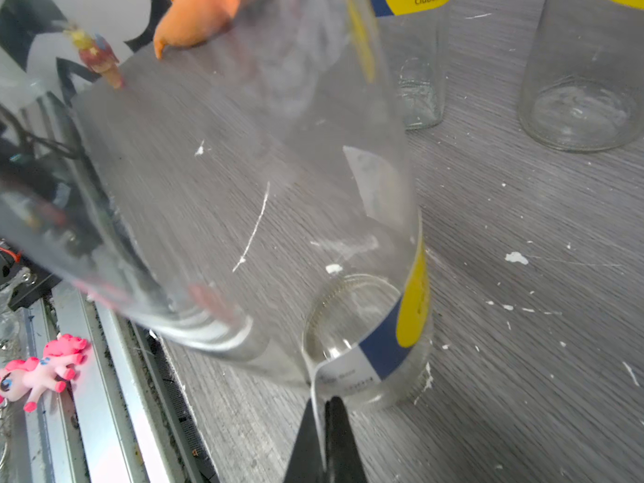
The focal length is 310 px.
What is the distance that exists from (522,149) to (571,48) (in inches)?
2.64

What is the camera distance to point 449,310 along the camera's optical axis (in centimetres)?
16.7

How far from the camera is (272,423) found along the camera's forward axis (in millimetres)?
166

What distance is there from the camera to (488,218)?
0.18 m

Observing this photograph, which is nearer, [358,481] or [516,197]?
[358,481]

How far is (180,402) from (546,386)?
19.5 cm

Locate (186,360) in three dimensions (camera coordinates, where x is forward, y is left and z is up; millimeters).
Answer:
(200, 85, -69)

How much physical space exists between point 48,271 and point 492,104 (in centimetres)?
37.7

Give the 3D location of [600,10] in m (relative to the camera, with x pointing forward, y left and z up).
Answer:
(0.122, -0.113, 0.087)

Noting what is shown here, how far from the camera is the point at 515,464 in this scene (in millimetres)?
131

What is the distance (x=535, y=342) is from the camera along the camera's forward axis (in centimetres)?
14.9

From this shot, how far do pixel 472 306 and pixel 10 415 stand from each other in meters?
0.29

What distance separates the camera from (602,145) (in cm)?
17.4

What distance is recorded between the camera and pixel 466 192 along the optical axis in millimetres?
196

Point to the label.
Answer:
[386, 343]

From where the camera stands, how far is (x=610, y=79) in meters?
0.14

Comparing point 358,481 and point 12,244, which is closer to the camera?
point 358,481

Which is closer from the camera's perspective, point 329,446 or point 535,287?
point 329,446
